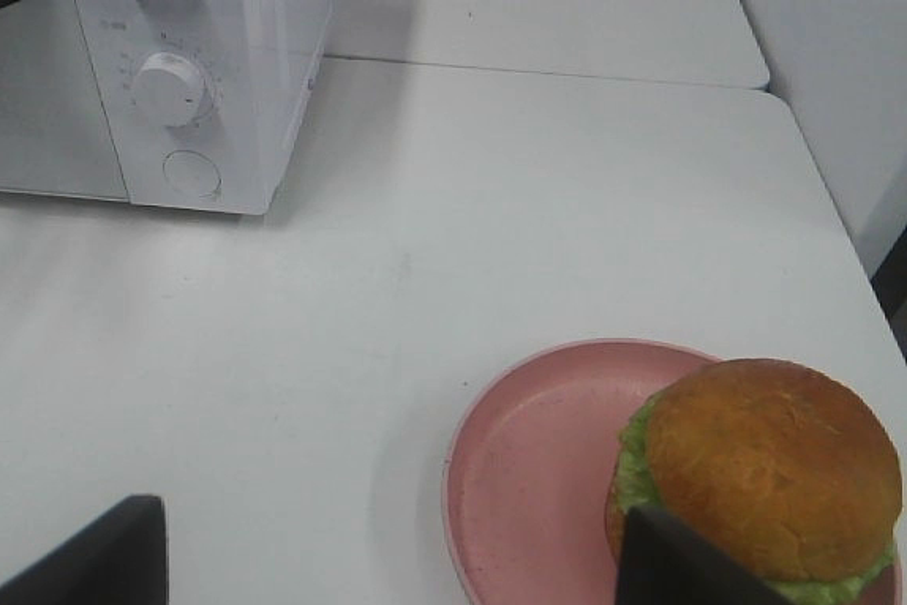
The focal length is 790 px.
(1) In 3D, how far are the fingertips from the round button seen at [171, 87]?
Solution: about 0.375 m
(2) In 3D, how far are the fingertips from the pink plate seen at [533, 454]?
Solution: about 0.291 m
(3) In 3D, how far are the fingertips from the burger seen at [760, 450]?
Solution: about 0.229 m
